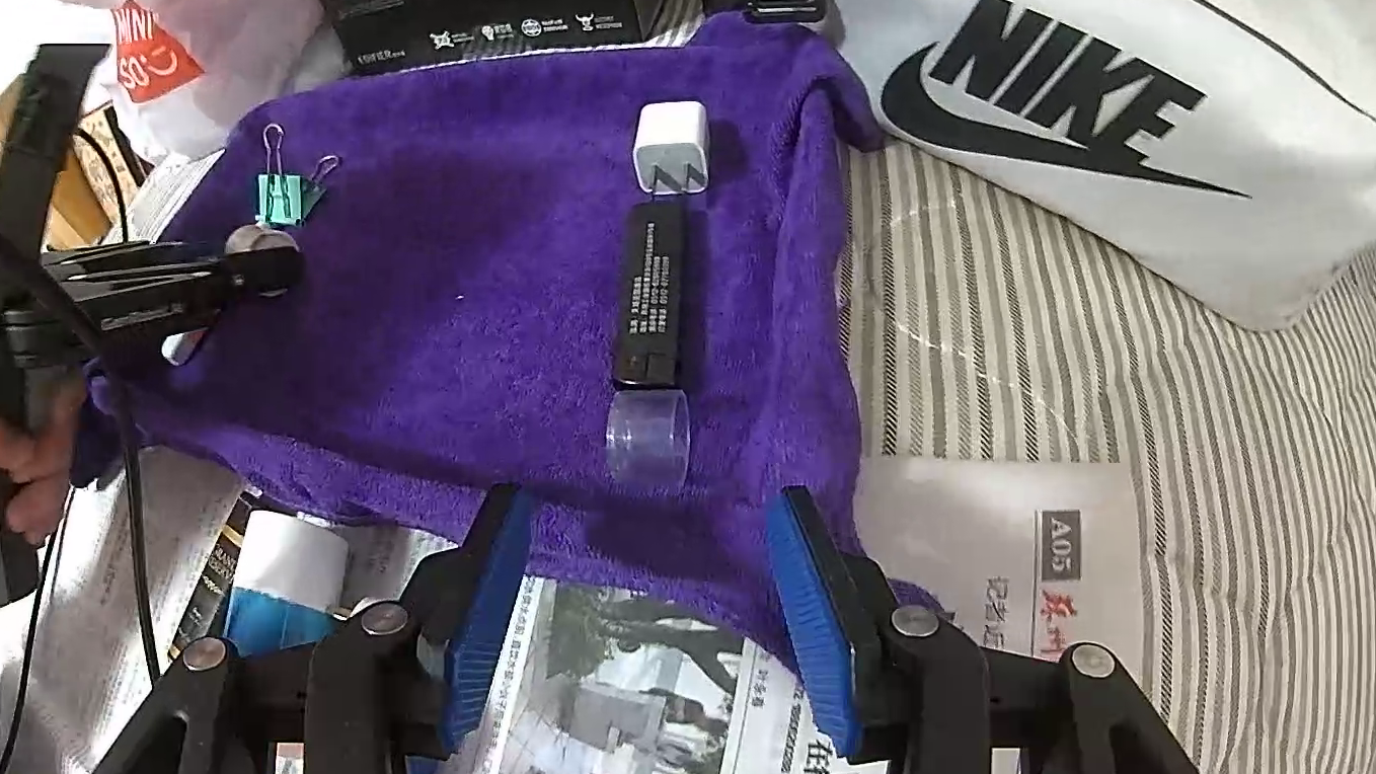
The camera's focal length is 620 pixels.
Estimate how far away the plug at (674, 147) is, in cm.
24.0
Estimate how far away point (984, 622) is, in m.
0.139
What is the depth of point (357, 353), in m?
0.229
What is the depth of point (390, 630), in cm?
7.1
